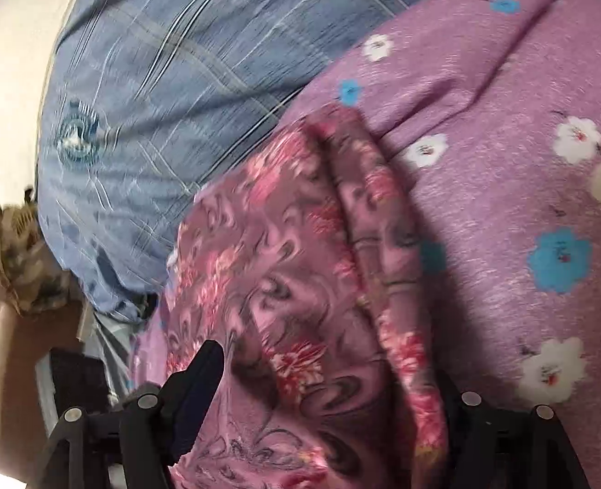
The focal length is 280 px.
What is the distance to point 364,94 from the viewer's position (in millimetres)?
163

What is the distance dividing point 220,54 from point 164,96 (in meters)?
0.084

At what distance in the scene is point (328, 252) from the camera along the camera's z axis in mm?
114

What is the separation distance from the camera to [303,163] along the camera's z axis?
140mm

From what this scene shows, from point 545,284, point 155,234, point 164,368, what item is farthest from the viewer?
point 155,234

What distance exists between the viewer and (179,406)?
68 mm

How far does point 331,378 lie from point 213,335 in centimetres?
9.2

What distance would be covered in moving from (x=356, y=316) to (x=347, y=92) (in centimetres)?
15.2

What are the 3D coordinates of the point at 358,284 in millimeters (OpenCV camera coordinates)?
(22, 15, 107)

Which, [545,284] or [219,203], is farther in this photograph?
[219,203]

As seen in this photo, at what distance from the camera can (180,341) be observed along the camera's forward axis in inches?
8.15

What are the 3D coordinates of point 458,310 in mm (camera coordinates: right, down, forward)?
(63, 25, 97)

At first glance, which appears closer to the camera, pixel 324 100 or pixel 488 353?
pixel 488 353

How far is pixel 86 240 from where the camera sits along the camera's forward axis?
0.496 m

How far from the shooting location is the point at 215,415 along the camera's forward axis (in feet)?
0.380

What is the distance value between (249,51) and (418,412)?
0.927ft

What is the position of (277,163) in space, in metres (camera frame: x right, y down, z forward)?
(-0.013, -0.045, 0.152)

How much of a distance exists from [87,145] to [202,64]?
242 millimetres

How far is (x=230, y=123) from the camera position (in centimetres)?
26.9

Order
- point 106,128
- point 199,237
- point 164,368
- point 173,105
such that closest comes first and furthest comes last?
point 199,237 → point 173,105 → point 106,128 → point 164,368

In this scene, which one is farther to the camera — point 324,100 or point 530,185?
point 324,100

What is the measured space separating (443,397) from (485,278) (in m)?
0.050

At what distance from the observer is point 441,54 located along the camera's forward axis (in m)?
0.125
